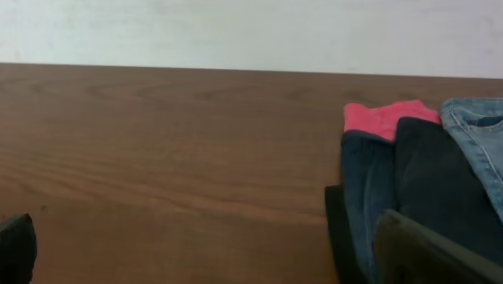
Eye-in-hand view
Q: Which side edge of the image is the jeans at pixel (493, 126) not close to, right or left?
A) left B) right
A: A
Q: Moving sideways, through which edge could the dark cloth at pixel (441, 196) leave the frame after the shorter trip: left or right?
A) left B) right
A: B
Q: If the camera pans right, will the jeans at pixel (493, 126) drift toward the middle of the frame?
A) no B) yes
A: B
